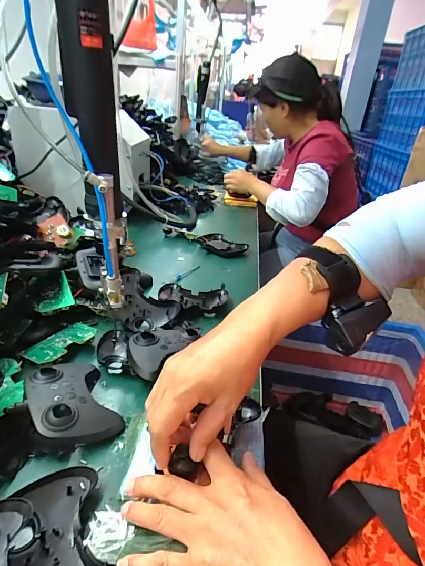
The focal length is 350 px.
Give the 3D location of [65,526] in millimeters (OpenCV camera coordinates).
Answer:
(-122, 203, 287)

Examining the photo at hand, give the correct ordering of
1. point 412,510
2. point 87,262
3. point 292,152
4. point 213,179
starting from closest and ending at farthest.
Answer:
point 412,510 → point 87,262 → point 292,152 → point 213,179

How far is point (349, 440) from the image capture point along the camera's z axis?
1.589ft

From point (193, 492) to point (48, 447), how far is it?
16.7 centimetres

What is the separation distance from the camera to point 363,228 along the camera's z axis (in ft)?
1.13

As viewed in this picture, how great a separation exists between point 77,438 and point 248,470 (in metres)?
0.17

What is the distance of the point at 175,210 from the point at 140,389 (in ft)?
2.41

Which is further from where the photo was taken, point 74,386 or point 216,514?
point 74,386

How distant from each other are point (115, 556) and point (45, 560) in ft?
0.17

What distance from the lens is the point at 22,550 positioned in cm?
26.9

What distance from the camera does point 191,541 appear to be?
0.820 ft

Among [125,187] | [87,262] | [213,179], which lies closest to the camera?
[87,262]

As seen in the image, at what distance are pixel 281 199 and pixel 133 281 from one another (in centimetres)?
61.1

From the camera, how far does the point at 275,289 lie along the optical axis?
32.6 centimetres

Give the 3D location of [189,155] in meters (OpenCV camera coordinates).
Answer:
(-0.107, -0.601, 1.623)

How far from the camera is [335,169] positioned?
1069 mm

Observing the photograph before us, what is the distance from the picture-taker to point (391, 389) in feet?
4.33

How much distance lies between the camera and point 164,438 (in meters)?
0.27

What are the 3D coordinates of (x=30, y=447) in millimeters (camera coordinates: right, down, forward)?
(-180, 163, 342)

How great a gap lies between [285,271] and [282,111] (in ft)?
3.05

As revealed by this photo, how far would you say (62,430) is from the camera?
0.34m

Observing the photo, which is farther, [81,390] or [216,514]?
[81,390]

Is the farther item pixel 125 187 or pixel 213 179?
pixel 213 179
